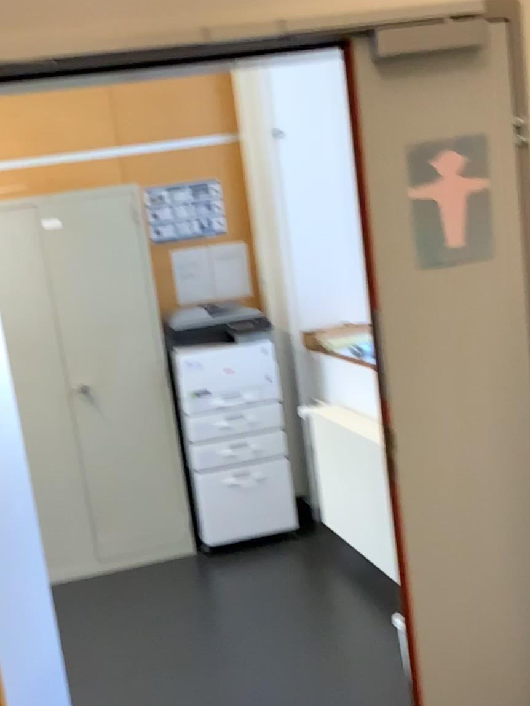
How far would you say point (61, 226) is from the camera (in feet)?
15.6

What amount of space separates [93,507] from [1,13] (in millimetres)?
3139

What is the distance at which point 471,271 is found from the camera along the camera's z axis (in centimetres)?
251

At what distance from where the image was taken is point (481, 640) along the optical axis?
2641 mm

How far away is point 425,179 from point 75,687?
7.36 ft

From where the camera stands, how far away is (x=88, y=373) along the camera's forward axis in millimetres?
4848

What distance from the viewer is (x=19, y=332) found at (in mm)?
4774

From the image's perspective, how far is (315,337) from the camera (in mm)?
4861

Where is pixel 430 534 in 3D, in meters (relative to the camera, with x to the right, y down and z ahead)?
(0.43, 0.47, 2.54)

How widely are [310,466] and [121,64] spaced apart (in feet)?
9.06

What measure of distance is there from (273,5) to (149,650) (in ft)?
8.16

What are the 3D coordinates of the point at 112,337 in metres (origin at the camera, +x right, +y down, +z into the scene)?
(-0.76, -0.08, 4.87)

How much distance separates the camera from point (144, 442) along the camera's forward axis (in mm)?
4940

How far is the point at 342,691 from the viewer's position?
3.27 metres

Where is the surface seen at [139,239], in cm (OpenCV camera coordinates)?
(-62, -56, 489)

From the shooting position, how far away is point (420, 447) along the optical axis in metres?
2.50
